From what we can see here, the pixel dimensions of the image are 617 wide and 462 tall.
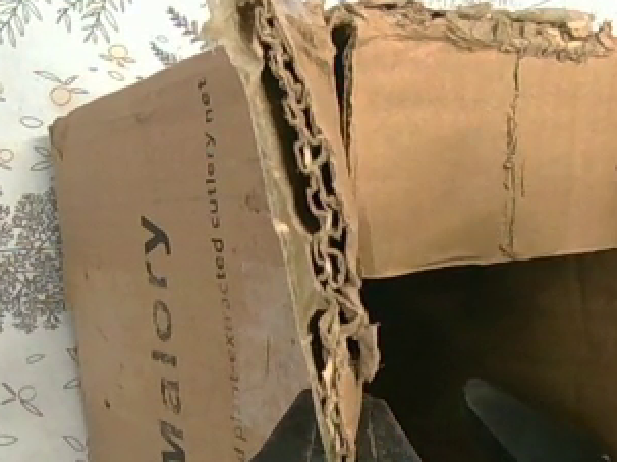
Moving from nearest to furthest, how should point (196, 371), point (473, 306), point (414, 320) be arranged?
point (196, 371)
point (473, 306)
point (414, 320)

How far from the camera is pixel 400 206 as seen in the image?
0.17 metres

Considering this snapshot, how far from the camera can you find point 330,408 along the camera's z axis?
10.8 centimetres

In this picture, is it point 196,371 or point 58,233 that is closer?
point 196,371

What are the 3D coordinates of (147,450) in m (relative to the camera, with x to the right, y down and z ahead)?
(-0.054, 0.074, 0.264)

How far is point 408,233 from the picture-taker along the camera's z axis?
0.563 feet

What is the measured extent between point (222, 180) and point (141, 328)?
0.08 meters

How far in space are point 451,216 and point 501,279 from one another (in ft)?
0.28

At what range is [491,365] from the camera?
10.27 inches

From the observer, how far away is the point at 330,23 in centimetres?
15.7

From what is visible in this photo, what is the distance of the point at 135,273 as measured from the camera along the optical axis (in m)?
0.25

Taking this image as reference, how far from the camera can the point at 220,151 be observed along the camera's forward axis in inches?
7.24

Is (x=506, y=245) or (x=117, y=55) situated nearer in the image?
(x=506, y=245)

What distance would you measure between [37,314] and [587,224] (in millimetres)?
236

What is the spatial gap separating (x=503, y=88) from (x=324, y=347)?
9.5 cm

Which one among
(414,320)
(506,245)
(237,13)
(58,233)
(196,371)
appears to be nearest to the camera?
(237,13)

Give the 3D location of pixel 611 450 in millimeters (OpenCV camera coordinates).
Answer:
(90, 65, 227)

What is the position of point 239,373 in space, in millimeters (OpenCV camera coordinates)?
(-16, 34, 187)

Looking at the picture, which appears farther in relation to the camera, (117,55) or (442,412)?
(117,55)

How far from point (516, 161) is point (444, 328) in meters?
0.10

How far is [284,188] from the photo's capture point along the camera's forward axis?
0.350 feet

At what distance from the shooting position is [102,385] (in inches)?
11.91
